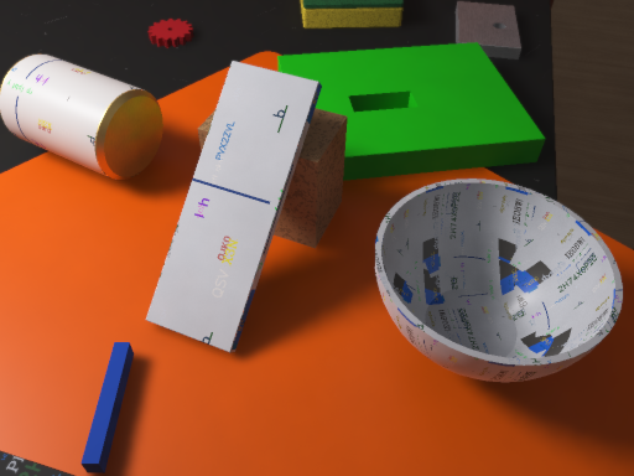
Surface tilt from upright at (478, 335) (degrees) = 90 deg
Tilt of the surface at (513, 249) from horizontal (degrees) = 57 deg
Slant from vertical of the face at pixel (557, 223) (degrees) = 10 deg
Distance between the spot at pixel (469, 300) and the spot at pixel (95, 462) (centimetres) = 24.8 centimeters
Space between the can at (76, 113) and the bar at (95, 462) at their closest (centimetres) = 15.0 centimeters
